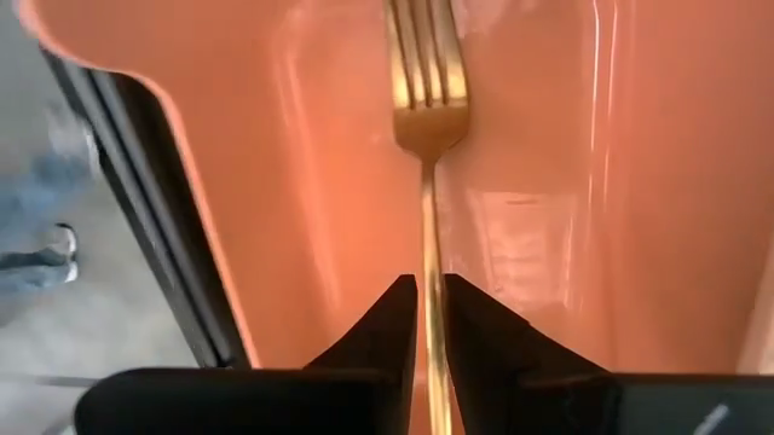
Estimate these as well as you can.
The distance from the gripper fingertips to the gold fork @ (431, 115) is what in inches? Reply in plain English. 2.4 inches from the fingertips.
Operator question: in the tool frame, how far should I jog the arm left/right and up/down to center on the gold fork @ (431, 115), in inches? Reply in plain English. It's 0.1 inches right and 1.7 inches up in the gripper's frame.
